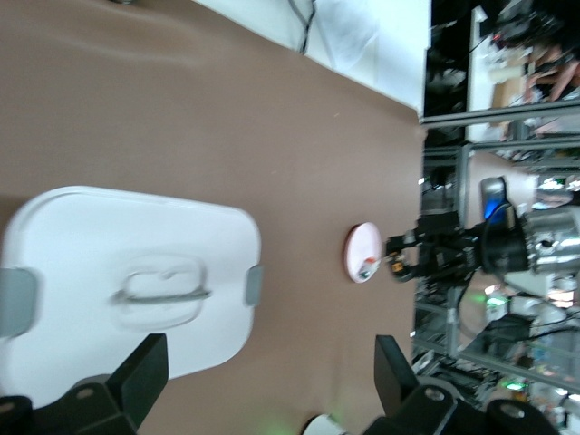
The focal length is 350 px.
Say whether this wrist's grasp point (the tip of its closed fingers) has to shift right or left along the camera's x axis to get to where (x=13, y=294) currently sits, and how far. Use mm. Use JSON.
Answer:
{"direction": "left", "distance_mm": 253}

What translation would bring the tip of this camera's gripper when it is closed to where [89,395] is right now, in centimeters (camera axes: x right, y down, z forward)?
(-5.0, -1.0, -6.1)

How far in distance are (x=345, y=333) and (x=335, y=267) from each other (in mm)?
223

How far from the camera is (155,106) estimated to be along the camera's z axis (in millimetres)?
574

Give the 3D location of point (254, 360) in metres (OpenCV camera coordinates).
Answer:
(-0.086, 0.309, 0.780)

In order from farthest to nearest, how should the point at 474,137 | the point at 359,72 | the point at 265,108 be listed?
the point at 474,137, the point at 359,72, the point at 265,108

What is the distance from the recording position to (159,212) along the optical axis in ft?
1.431

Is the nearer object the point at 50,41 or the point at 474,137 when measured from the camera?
the point at 50,41

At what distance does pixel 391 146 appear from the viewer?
118.9cm

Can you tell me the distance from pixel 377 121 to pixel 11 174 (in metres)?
0.948

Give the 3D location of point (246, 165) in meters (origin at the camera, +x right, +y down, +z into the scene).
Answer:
(-0.097, -0.116, 0.726)

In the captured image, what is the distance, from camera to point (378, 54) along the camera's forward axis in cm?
109.4

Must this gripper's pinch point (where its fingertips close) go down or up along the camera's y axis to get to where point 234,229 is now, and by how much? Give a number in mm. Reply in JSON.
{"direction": "up", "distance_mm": 50}

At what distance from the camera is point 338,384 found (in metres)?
1.048

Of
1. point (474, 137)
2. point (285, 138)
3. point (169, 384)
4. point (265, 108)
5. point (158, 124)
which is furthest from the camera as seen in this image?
point (474, 137)

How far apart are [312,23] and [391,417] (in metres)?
0.936

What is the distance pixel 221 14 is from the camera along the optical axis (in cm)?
65.2

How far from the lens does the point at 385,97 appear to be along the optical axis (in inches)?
44.72

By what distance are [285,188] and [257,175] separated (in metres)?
0.090

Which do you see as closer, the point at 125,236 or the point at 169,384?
the point at 125,236

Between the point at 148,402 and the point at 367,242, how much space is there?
1022mm

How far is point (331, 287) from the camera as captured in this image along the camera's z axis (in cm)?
98.9

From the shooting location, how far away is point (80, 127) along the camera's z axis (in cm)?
49.6

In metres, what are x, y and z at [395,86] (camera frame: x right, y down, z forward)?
(0.350, -0.459, 1.191)

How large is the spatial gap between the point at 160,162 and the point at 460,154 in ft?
5.625

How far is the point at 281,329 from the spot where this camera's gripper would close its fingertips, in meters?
0.707

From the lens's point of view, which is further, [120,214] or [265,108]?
[265,108]
